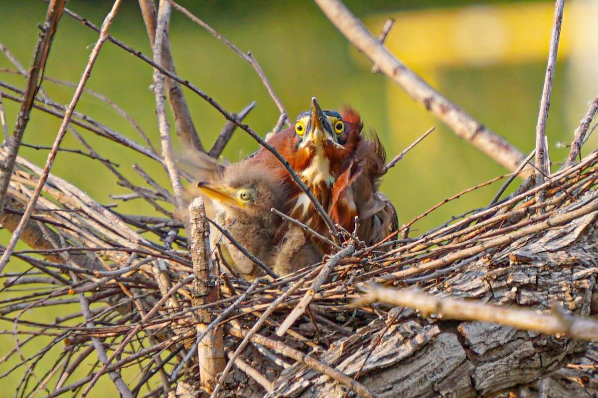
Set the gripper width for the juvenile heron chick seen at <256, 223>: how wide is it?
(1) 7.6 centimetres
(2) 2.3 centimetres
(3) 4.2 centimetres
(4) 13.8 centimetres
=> 1
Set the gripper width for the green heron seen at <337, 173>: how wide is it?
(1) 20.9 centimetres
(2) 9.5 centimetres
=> 2
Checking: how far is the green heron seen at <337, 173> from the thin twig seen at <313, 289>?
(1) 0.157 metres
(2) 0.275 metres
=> 2
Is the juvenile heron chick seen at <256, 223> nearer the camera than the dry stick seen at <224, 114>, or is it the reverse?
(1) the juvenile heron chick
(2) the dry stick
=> 2
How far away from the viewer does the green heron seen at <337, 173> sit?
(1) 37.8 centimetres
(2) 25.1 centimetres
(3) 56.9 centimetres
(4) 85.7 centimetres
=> 4
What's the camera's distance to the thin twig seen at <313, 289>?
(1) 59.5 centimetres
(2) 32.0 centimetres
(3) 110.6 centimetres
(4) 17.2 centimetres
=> 1
